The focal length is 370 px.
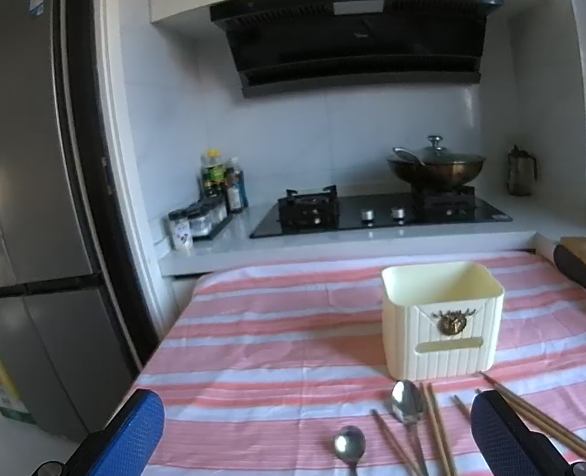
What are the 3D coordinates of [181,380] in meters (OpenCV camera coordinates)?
(-0.181, 0.220, 0.530)

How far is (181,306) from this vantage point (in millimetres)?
1015

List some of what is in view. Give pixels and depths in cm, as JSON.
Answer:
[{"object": "pink striped tablecloth", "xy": [260, 347], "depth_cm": 59.1}, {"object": "fridge", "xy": [18, 205], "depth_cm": 91.6}, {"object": "cream utensil box", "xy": [442, 321], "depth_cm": 42.1}]

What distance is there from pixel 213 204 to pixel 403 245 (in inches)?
24.36

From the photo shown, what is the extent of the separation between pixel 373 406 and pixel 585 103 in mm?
1015

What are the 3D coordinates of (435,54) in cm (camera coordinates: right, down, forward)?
(47.7, -65.5, 109.1)

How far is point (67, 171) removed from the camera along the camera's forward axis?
0.853m

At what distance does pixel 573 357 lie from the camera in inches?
16.33

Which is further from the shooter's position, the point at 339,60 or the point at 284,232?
the point at 339,60

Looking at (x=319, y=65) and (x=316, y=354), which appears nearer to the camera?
(x=316, y=354)

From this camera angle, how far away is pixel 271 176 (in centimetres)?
143.9

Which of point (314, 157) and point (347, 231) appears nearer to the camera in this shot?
point (347, 231)

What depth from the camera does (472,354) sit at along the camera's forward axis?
43.5 cm

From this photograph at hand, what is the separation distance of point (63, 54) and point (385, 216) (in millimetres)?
1030

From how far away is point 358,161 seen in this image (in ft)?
4.538

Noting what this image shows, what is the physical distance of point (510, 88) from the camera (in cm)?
119.2

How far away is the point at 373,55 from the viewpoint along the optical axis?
1124mm

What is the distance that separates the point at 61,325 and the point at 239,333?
2.582 feet
